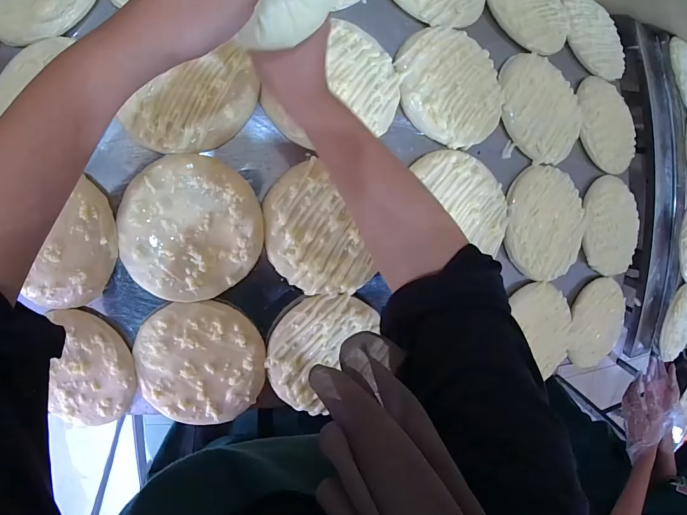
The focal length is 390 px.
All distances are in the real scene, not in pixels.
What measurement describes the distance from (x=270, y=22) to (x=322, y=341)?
0.320m

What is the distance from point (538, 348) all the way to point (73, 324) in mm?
586

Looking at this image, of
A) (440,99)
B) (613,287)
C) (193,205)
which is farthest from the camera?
(613,287)

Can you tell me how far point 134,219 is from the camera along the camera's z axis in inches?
13.34

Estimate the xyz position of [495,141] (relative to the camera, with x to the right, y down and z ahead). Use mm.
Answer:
(201, -150, 461)

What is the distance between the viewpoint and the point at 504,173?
0.469m

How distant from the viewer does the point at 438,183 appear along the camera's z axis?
0.422 meters

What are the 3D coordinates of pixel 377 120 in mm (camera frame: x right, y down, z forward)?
(42, -147, 402)

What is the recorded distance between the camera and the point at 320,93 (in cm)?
28.6

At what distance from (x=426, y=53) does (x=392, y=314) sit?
0.977ft

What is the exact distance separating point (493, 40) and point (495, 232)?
0.830 ft

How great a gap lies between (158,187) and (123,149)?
0.209ft

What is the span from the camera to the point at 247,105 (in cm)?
36.1

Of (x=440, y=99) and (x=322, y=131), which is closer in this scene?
(x=322, y=131)

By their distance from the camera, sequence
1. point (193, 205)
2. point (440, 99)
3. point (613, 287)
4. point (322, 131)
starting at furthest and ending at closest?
point (613, 287)
point (440, 99)
point (193, 205)
point (322, 131)

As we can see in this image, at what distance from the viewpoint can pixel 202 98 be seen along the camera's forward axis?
0.342 metres

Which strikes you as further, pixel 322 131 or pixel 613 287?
pixel 613 287

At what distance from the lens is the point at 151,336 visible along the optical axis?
367mm

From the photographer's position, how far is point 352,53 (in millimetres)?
378

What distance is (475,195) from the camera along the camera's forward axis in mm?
441

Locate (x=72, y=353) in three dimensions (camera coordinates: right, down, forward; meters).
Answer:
(-0.286, 0.099, 0.333)

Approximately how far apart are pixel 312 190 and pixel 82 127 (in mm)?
272

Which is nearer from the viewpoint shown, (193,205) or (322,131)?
(322,131)
